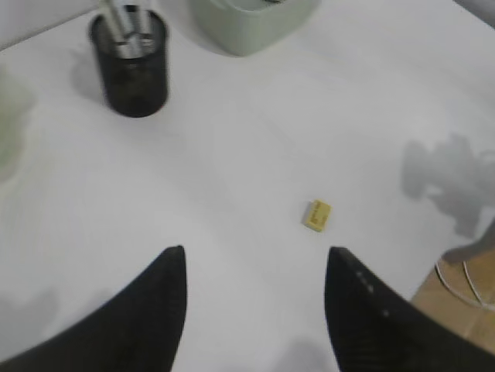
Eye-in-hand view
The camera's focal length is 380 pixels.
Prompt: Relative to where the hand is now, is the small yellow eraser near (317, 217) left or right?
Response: right

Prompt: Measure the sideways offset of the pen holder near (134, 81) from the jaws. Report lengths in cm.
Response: left by 12.9 cm

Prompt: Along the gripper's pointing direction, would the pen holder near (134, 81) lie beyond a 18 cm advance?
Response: yes

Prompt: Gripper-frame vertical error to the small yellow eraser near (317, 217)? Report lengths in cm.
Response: down by 12.9 cm

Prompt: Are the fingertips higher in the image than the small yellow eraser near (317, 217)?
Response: no

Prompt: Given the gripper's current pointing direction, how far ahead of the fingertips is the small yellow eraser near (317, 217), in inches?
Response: 11.4 in

